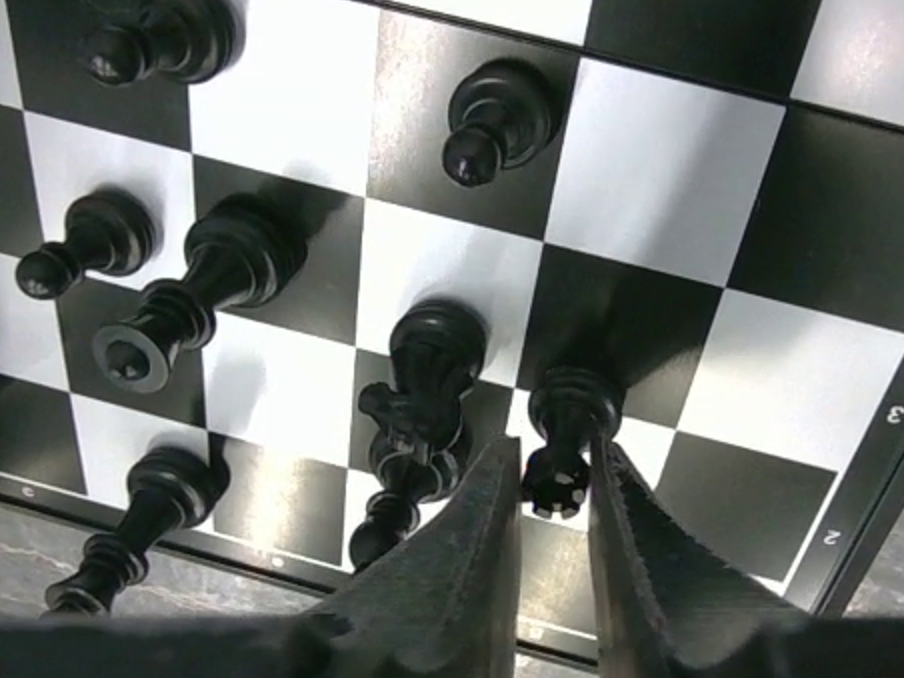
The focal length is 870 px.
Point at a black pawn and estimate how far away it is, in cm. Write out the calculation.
Location: (107, 245)
Opposite edges: (21, 261), (151, 220)
Apparent size = √((151 - 21)² + (261 - 220)²) = 136 px
Physical size ≈ 2.3 cm
Depth = focal length × physical size / apparent size = 870 × 2.3 / 136 = 14.7 cm
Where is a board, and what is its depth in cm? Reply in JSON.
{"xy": [843, 55], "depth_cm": 12.3}
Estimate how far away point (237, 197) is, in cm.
15.2
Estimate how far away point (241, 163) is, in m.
0.149
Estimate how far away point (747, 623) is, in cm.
7.3
